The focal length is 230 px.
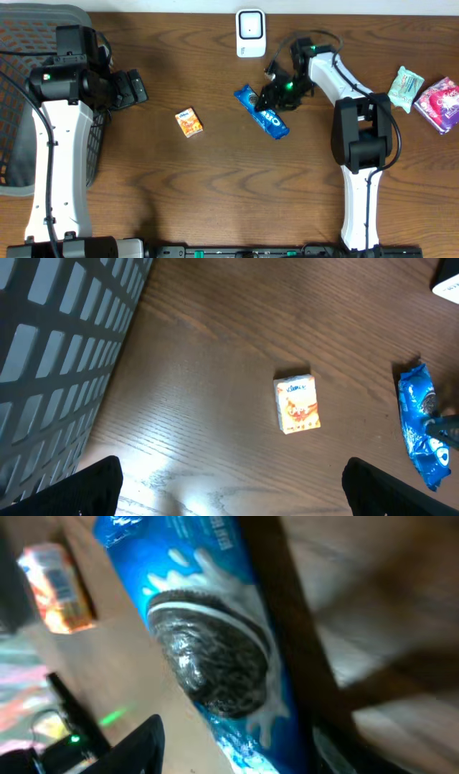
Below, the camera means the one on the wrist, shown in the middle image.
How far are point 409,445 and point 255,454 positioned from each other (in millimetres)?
251

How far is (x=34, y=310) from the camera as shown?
0.321ft

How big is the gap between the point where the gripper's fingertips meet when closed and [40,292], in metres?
0.109

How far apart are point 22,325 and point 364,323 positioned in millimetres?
387

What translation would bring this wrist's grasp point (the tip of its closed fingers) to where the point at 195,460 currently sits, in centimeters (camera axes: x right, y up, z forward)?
(-5.0, -7.2, 23.9)

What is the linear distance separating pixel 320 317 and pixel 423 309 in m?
0.171

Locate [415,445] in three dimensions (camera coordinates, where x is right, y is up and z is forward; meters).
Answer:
(0.291, -0.092, 0.363)

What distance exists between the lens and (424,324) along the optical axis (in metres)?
0.359

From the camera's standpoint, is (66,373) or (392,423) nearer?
(66,373)

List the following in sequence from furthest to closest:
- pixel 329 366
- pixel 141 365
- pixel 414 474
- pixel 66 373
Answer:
pixel 414 474
pixel 329 366
pixel 141 365
pixel 66 373

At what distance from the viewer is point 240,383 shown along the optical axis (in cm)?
33.1

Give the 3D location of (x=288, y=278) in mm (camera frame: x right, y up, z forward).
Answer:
(81, 153, 324)

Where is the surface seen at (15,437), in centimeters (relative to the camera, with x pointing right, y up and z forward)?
(-11.1, -2.6, 11.8)

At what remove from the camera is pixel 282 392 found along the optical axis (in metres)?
0.313

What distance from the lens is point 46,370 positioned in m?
0.123

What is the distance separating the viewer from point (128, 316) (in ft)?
0.804

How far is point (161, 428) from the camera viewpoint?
323 millimetres

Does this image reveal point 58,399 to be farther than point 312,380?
No

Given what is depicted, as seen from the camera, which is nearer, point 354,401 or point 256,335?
point 256,335

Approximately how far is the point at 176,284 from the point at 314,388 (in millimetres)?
232

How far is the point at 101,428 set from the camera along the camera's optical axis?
312 millimetres

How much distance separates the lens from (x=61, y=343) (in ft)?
0.419

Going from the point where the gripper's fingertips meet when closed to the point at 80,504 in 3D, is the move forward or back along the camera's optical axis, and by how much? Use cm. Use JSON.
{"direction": "back", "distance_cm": 2.3}

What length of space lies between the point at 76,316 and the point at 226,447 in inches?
10.05

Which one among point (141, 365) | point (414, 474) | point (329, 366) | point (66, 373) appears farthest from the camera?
point (414, 474)

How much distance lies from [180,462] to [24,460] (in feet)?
0.691

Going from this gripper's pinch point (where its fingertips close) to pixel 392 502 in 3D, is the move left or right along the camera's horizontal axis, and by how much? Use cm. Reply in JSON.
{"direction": "right", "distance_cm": 4.8}
